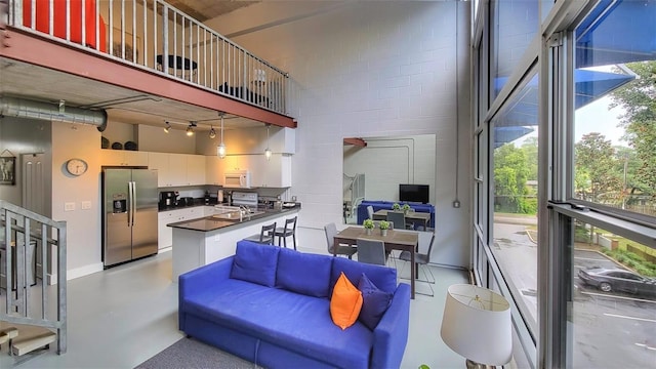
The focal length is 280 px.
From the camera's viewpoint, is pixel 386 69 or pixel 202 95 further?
pixel 386 69

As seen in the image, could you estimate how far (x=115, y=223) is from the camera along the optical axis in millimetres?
4723

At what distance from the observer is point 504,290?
7.03ft

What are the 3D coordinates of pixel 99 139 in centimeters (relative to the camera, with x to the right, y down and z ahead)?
(-383, -75, 463)

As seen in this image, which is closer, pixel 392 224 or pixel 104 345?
pixel 104 345

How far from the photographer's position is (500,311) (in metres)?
1.34

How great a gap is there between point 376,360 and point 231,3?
7560mm

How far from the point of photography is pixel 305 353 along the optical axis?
2.08 meters

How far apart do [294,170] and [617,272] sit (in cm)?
555

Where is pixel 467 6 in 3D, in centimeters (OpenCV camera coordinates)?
(233, -297, 459)

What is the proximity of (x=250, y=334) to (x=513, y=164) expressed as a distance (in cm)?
253

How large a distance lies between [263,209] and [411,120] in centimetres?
356

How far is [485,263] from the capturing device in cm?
328

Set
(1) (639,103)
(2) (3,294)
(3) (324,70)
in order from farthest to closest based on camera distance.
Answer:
(3) (324,70) > (2) (3,294) > (1) (639,103)

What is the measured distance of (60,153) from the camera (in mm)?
4148

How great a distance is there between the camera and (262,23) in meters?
6.38

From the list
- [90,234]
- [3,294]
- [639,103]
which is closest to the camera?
[639,103]

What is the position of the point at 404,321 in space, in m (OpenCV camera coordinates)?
(0.64, 1.15, 2.32)

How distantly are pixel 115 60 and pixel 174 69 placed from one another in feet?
2.89

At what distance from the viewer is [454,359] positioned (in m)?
2.47

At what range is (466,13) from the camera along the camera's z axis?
4613 millimetres

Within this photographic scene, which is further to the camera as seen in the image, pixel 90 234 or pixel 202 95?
pixel 90 234

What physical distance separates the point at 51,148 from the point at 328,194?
450 cm
